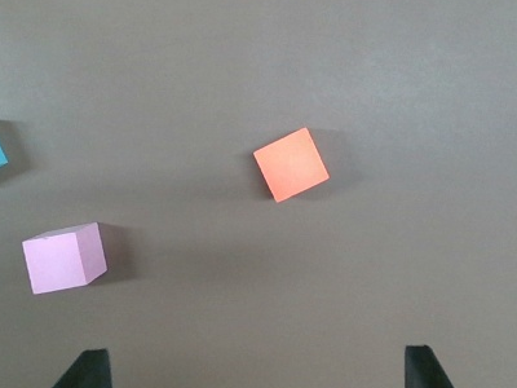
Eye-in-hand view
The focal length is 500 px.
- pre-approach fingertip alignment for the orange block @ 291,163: right: 13mm / up: 26mm
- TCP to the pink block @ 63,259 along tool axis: 368mm
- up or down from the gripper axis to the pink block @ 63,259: down
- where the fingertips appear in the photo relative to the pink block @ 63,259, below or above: below
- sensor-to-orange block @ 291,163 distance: 525mm
